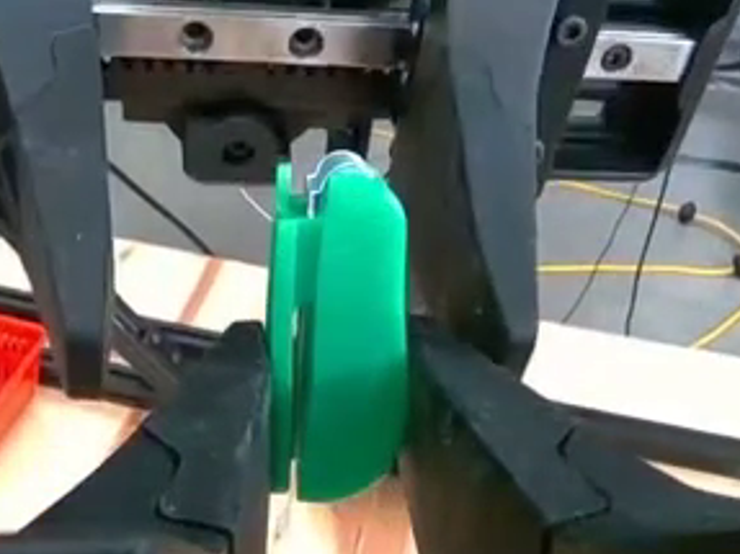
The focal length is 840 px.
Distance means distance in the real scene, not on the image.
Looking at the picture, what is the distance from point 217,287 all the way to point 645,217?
89.37 inches

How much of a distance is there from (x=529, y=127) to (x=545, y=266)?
2394mm

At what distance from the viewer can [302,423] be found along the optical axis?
3.68 inches

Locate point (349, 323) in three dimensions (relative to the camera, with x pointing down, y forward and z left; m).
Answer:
(0.005, 0.094, 0.003)

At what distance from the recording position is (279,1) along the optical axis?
15.4cm

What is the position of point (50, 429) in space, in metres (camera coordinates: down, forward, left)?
(0.107, 0.573, 0.225)

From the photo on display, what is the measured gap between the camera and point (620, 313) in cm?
232.8

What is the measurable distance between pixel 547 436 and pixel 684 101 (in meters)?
0.122

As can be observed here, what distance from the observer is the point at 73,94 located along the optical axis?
106mm

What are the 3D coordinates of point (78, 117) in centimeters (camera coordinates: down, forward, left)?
(-2.1, 10.4, 3.8)

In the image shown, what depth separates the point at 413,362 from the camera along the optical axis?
96 mm

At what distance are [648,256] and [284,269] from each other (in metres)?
2.609

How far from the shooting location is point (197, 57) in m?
0.151

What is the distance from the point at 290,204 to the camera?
103mm

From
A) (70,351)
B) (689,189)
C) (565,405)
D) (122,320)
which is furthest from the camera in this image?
(689,189)

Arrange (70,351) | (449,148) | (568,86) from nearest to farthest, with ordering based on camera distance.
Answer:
(70,351) < (449,148) < (568,86)

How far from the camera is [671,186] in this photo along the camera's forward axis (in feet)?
9.631

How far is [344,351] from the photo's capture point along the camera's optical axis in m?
0.094

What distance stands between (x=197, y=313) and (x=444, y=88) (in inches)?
23.23

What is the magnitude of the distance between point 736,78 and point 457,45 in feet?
13.071

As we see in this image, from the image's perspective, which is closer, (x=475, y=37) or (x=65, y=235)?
(x=65, y=235)

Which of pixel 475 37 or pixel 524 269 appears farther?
pixel 475 37

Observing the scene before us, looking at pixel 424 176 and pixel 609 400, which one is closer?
pixel 424 176
